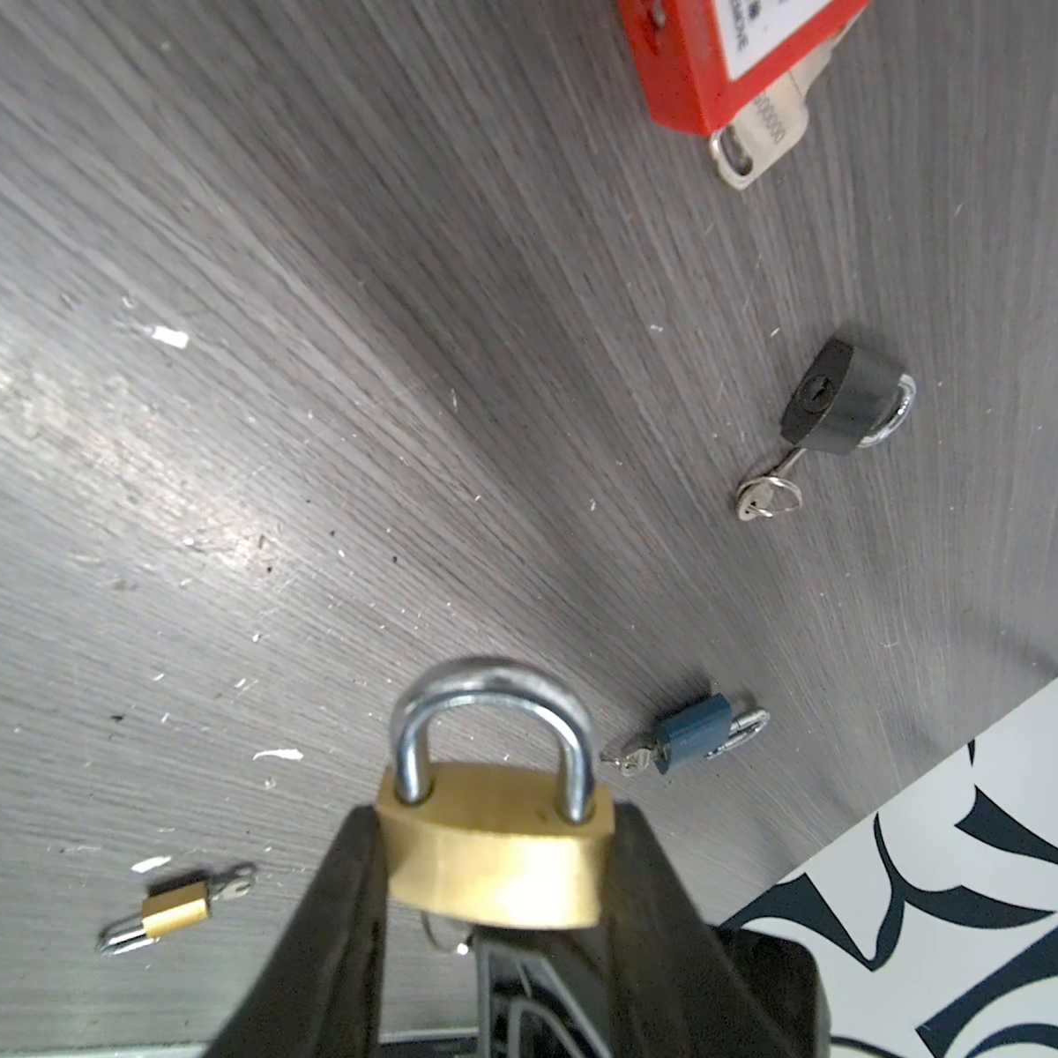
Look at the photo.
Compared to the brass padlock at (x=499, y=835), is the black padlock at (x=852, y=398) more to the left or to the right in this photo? Right
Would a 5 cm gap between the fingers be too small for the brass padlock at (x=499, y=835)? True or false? False
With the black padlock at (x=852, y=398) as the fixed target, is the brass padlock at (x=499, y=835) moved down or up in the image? Up
